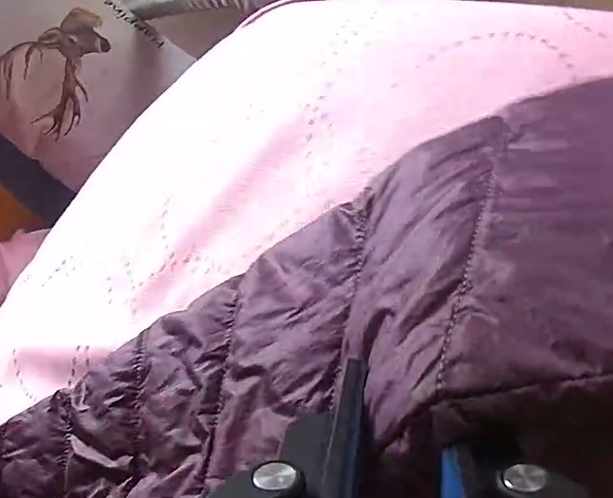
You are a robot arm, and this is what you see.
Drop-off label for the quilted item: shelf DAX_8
### What's the distance to the point at 561,251 from the camera position? (in cm)
10.3 centimetres

### What's the 3D distance the point near 565,230 to the deer-print pillow near 46,57? (in cm)
87.0 centimetres

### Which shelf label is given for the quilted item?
The quilted item goes to shelf DAX_8.

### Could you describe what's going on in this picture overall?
A black gripper with silver screws reaches in from the bottom edge toward a dark, shiny quilted item. Behind it is a pale patterned cloth lit by bright light, and in the upper left corner there is fabric printed with an animal and some lettering.

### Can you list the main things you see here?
Purple quilted fabric, pink patterned cloth, deer-print fabric, black gripper

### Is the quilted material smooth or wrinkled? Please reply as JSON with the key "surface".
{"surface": "wrinkled"}

### Which is nearer in depth, the point near 565,230 or the deer-print pillow near 46,57?
the point near 565,230

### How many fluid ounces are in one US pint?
16 fluid ounces

